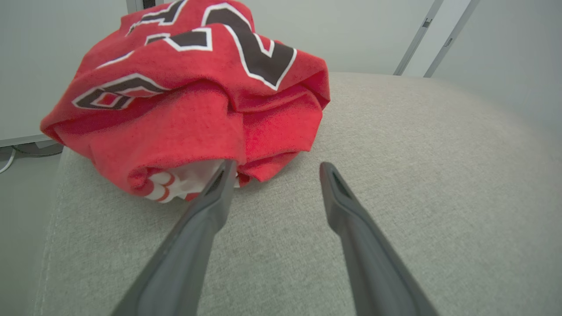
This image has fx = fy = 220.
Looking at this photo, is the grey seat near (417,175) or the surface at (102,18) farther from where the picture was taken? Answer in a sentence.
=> The surface at (102,18) is more distant.
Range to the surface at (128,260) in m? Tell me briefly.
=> 0.128m.
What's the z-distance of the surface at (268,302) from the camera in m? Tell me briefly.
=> Somewhere near 0.119m.
